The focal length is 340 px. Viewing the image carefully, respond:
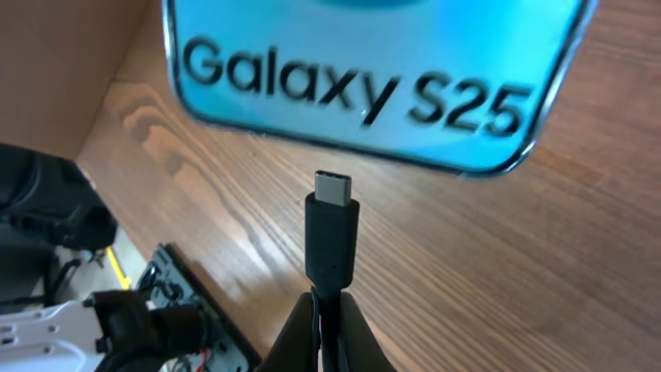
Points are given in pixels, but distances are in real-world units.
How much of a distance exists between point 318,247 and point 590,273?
287mm

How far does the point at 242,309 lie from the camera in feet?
1.417

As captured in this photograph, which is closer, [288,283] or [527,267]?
[527,267]

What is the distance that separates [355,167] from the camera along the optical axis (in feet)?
1.271

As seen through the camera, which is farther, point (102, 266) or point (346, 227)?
point (102, 266)

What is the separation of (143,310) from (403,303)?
0.272m

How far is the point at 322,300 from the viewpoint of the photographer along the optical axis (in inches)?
3.53

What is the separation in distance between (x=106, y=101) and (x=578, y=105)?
811mm

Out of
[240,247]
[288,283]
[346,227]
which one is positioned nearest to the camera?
[346,227]

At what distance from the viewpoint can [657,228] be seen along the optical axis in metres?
0.252

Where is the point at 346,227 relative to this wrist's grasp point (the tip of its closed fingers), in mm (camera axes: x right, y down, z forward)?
(5, -25, -14)

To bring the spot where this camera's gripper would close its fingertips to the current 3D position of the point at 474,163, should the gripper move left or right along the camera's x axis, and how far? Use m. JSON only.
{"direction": "right", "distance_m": 0.024}

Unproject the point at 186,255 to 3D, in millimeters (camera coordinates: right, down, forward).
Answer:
(-211, 106, 500)

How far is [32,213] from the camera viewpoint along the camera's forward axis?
1.520m

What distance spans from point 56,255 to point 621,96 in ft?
9.611

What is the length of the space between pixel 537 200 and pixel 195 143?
0.471 m

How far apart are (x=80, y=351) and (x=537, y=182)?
426 mm

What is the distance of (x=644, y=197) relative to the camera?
0.848 feet

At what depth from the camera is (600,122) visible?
0.920 ft

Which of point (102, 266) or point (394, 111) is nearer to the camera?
point (394, 111)

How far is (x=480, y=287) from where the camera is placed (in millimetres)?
303

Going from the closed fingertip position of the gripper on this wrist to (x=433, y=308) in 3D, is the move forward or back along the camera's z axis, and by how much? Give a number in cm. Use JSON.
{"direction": "forward", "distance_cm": 22.5}

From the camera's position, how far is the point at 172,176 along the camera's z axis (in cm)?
55.0

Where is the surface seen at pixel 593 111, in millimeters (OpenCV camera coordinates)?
(228, -63, 284)

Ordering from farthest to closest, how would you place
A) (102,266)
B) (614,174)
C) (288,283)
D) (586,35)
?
(102,266) → (288,283) → (586,35) → (614,174)

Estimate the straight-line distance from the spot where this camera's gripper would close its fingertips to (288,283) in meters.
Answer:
0.324

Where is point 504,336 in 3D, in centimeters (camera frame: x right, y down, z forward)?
(15.3, 13.1, 28.8)
